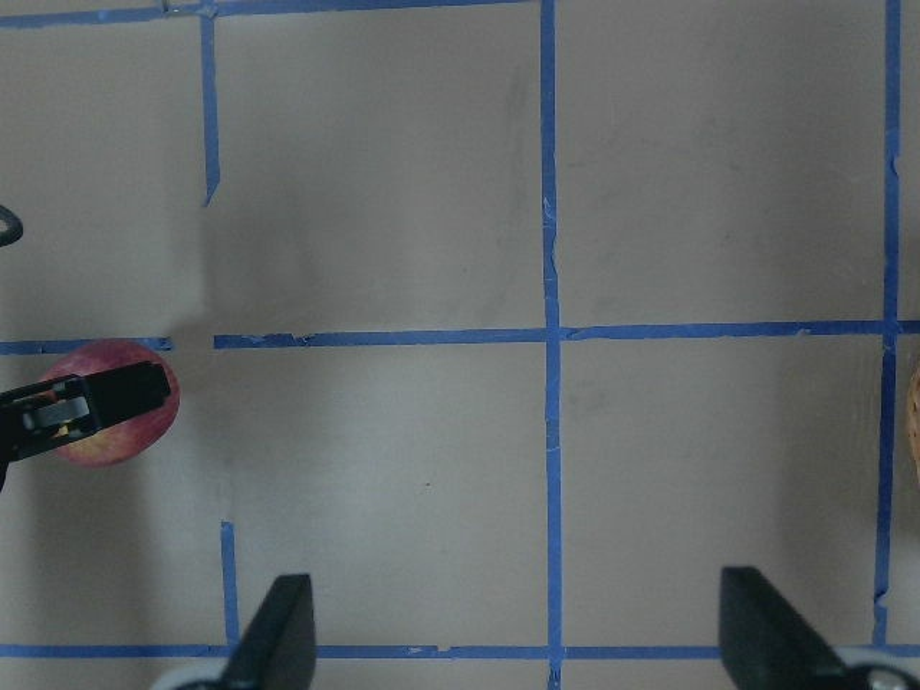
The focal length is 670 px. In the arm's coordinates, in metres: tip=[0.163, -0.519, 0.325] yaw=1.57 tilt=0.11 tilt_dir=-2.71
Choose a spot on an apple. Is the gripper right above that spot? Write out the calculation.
Apple: at (117, 444)
Going straight down, the gripper lands at: (503, 420)
Error right in the picture: about -0.234 m
Error up in the picture: about 0.000 m
Picture right, in the arm's axes = (cos(yaw), sin(yaw)) = (cos(1.57), sin(1.57)) = (0.001, 1.000)
Picture up, in the arm's axes = (-sin(yaw), cos(yaw)) = (-1.000, 0.001)
Move = error right * picture right + error up * picture up = -0.234 * (0.001, 1.000) + 0.000 * (-1.000, 0.001) = (0.000, -0.234) m
Goal = tip + move = (0.163, -0.519) + (0.000, -0.234) = (0.163, -0.753) m
Length of the move = sqrt(0.000^2 + (-0.234)^2) = 0.234 m
Lined up (within 0.02 m)? 0.234 >= 0.02, so no
